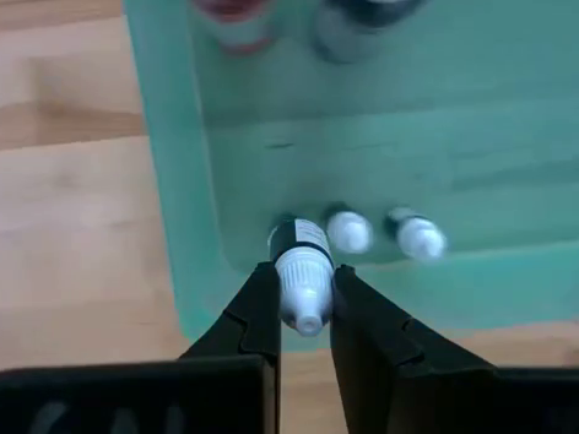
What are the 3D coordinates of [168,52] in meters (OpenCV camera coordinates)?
(-0.060, -0.081, 0.194)

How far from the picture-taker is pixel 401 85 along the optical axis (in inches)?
7.88

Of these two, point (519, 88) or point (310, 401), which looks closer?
point (519, 88)

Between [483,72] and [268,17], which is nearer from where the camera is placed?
[268,17]

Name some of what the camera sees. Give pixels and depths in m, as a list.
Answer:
- white cap (303,289): 0.093 m

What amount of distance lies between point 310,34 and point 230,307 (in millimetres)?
159

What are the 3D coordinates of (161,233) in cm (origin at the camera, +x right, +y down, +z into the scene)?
(-6.9, 0.9, 21.2)

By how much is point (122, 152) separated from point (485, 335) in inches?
8.85

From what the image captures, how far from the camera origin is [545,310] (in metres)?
0.226

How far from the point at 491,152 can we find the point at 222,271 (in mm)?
155

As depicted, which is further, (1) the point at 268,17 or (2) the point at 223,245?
(2) the point at 223,245

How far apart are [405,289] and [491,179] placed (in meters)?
0.074

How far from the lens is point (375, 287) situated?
0.221 meters

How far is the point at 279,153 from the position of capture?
0.205 metres

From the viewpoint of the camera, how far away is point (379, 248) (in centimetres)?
21.7

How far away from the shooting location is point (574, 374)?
37 mm

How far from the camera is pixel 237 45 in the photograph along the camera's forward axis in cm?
17.9

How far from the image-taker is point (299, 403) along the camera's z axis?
23.5cm
